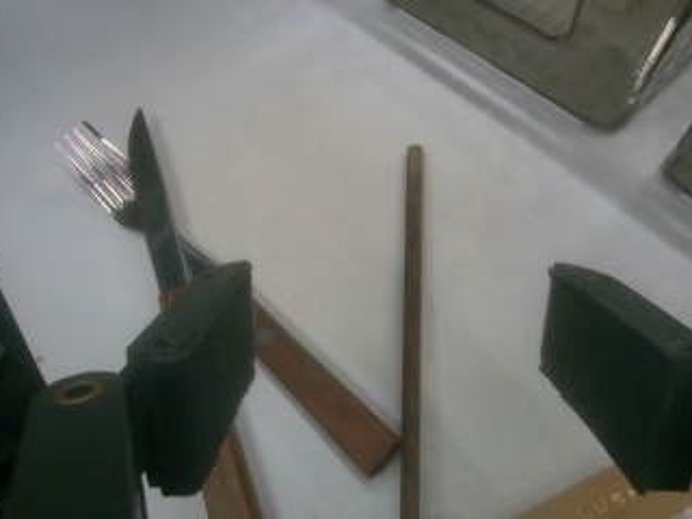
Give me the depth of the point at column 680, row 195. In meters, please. 0.190
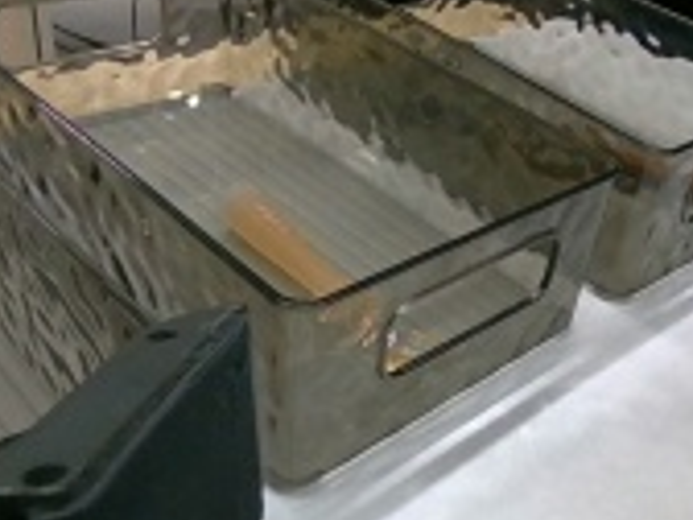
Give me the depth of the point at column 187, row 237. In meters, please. 0.273
